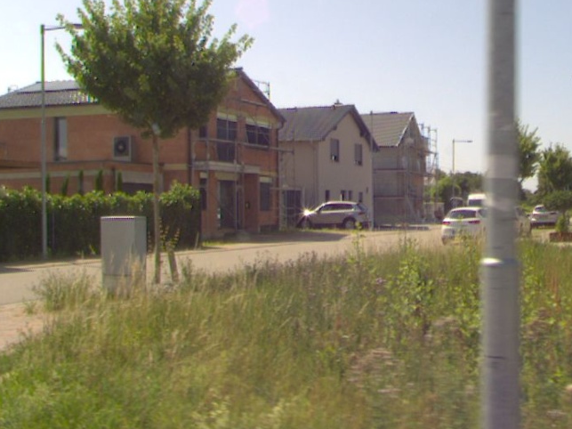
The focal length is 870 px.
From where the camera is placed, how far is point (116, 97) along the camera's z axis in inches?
672

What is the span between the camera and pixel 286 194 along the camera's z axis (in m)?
48.3

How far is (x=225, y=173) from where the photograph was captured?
42.3m

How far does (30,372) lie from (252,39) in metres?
11.0

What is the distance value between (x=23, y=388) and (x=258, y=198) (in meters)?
36.5

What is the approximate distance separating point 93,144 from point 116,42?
2541 centimetres

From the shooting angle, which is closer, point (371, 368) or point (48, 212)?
point (371, 368)

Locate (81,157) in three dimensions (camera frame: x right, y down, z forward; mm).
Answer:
(-9289, -2549, 41582)

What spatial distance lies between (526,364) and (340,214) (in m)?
41.1

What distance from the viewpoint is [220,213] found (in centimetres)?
4195

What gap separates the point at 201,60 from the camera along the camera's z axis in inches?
657

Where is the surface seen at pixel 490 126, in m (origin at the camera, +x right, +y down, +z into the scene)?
(0.66, -0.27, 2.75)

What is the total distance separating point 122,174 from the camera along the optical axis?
114 ft

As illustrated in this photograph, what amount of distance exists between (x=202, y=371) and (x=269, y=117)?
4069 cm

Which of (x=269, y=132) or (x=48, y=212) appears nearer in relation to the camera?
(x=48, y=212)

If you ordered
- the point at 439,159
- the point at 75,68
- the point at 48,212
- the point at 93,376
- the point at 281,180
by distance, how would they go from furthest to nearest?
the point at 439,159
the point at 281,180
the point at 48,212
the point at 75,68
the point at 93,376

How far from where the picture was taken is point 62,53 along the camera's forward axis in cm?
1707

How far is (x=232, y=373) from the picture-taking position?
7.11 m

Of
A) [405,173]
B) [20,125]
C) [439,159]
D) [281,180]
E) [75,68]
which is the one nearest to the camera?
[75,68]

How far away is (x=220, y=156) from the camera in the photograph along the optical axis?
41.6 metres

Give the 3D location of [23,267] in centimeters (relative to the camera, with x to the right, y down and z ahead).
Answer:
(-661, 131, 2312)

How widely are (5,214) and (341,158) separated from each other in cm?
3337

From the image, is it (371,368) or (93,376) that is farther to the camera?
(371,368)
